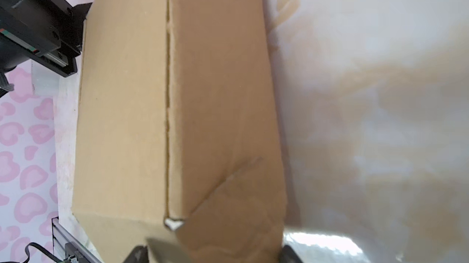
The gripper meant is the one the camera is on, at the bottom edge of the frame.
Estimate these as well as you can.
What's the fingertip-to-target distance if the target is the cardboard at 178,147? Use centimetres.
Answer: About 4.5 centimetres.
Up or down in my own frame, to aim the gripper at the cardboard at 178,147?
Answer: Up.
